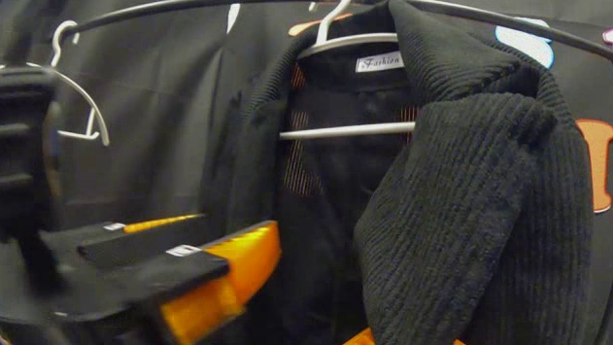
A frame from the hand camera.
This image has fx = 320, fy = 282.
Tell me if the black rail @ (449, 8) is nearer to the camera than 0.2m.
no
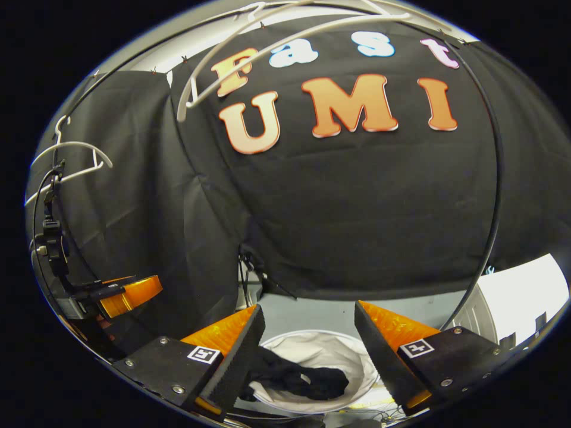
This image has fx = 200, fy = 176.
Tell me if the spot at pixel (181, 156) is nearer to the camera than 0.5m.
no
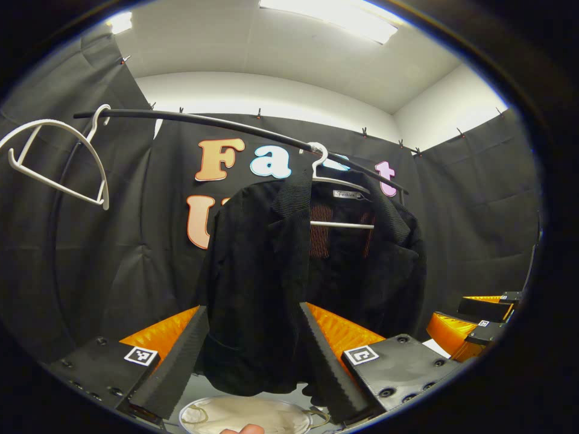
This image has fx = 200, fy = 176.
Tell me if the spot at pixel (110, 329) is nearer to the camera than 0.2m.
no
